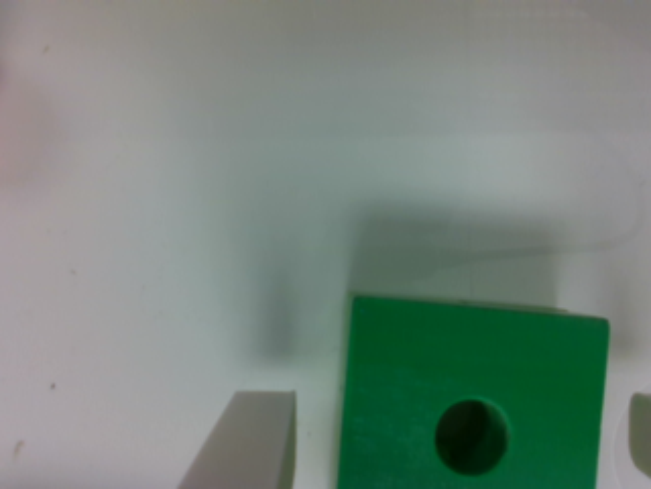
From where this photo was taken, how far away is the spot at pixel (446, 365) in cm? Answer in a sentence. It's 14.5 cm away.
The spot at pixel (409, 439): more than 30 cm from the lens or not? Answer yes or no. no
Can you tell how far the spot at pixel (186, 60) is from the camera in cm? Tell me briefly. Estimated at 17.4 cm.
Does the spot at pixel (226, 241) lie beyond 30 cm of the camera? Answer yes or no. no
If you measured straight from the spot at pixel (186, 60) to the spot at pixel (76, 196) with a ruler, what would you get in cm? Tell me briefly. Somewhere around 4.8 cm.
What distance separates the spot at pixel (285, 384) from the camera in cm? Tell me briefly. About 17.4 cm.
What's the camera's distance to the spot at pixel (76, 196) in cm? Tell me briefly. Somewhere near 17.2 cm.
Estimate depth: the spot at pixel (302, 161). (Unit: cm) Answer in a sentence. That's 17.4 cm.
